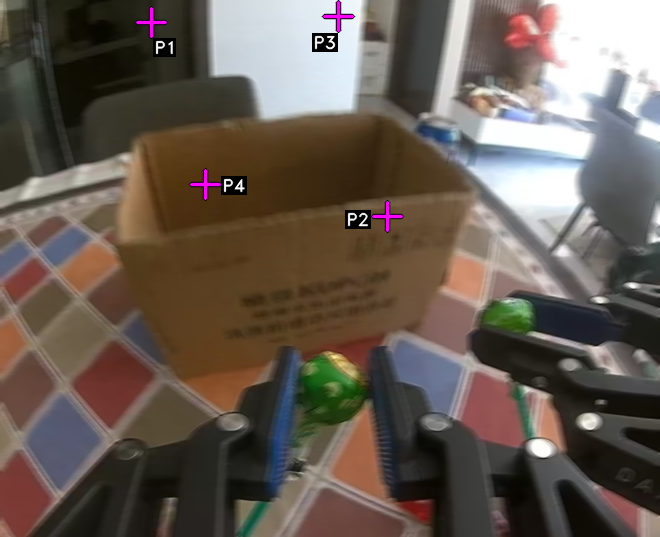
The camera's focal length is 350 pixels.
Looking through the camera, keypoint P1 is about 108.4 centimeters away.
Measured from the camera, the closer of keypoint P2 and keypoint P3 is keypoint P2.
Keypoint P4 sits 30.1 centimeters from the camera.
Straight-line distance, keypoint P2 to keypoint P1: 156.6 centimeters.
